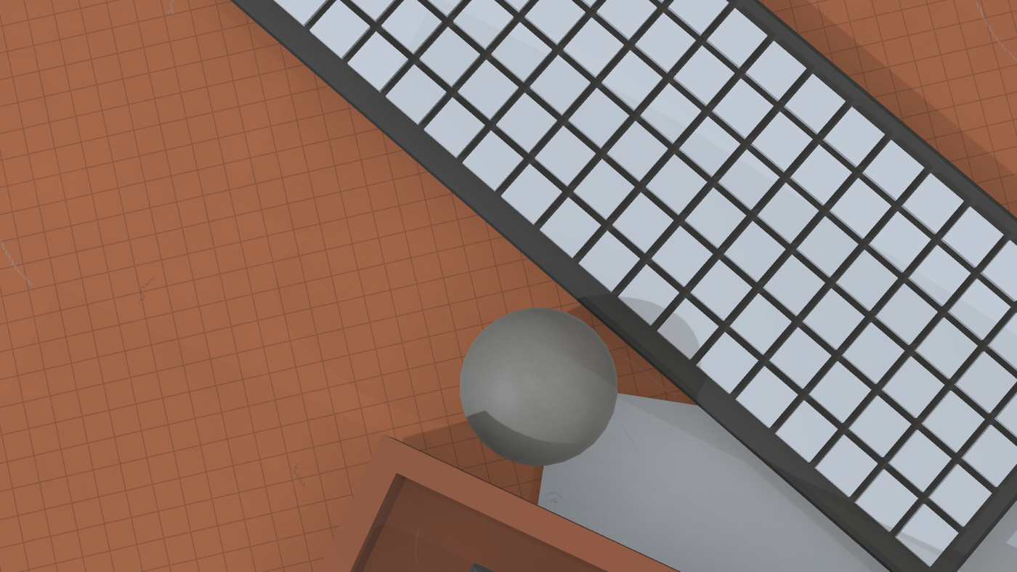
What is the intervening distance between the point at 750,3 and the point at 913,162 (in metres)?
0.085

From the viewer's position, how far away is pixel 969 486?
0.647 metres

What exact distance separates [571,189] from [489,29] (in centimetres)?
6.7

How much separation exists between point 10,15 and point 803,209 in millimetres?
311

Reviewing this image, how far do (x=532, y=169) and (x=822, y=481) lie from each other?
6.15 inches

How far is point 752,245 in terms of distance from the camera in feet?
2.154

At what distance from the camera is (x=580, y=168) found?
2.164ft

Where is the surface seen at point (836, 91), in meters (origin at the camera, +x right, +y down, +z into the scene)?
(0.122, -0.073, 0.666)

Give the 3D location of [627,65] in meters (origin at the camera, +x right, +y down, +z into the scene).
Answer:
(0.044, -0.082, 0.664)

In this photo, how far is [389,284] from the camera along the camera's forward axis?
67.4 cm

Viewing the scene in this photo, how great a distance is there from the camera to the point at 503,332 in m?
0.624

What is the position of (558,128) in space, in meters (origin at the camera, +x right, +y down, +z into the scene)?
(0.019, -0.059, 0.664)

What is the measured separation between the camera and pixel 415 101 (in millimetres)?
662

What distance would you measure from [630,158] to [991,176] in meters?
0.140

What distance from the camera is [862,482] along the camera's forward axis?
0.650 meters

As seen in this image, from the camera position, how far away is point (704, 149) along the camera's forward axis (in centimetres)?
66.0

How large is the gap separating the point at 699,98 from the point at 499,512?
0.179 metres

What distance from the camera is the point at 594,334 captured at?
63.2cm
